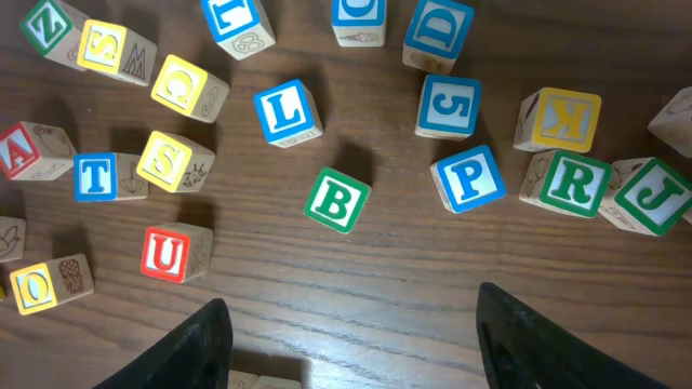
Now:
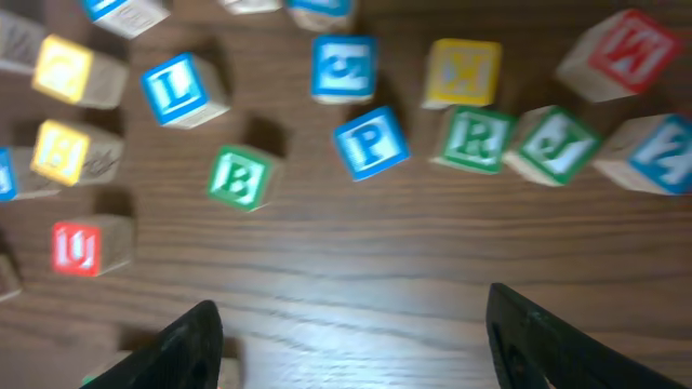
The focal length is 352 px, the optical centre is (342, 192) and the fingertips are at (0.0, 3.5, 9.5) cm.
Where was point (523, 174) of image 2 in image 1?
[613, 221]
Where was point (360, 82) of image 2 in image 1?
[462, 120]
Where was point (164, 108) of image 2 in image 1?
[273, 128]
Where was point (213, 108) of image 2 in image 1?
[314, 132]
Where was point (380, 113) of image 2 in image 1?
[480, 151]
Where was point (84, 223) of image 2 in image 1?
[175, 230]
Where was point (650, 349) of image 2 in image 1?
out of view
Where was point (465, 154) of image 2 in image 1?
[561, 197]
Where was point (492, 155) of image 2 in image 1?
[588, 200]
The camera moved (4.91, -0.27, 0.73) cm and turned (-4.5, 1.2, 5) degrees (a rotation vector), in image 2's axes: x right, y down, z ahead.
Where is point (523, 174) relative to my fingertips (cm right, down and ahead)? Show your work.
Same point in image 1: (613, 221)
Lens distortion: small
Without the rotation = (613, 221) rotated by (4.5, -1.2, -5) degrees = (602, 170)
Shift in x = 602 - 523 = 79 px
Pixels from centre = 602 - 342 = 260 px
Depth = (focal length * move right - pixels from centre * move ahead) / shift = (352 * 4.91 - 260 * 0.73) / 79 = (1728.32 - 189.8) / 79 = 1538.52 / 79 = 19.5 cm
Right of the camera = (x - centre x) * depth / focal length = (523 - 342) * 19.5 / 352 = 10.0 cm
Down from the camera = (y - centre y) * depth / focal length = (174 - 192) * 19.5 / 352 = -1.0 cm
From the fingertips = (right, down, depth) - fingertips = (10.0, -1.0, 19.5) - (0.0, 3.5, 9.5) = (10.0, -4.5, 10.0) cm
Between the fingers? no
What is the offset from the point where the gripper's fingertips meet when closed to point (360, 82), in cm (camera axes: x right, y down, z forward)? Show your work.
Same point in image 1: (462, 120)
Lens distortion: small
Without the rotation = (462, 120) rotated by (4.5, -1.2, -5) degrees = (448, 81)
Shift in x = 448 - 360 = 88 px
Pixels from centre = 448 - 342 = 106 px
Depth = (focal length * move right - pixels from centre * move ahead) / shift = (352 * 4.91 - 106 * 0.73) / 88 = (1728.32 - 77.38) / 88 = 1650.94 / 88 = 18.8 cm
Right of the camera = (x - centre x) * depth / focal length = (360 - 342) * 18.8 / 352 = 1.0 cm
Down from the camera = (y - centre y) * depth / focal length = (82 - 192) * 18.8 / 352 = -5.9 cm
From the fingertips = (right, down, depth) - fingertips = (1.0, -5.9, 18.8) - (0.0, 3.5, 9.5) = (1.0, -9.4, 9.3) cm
Between the fingers? no
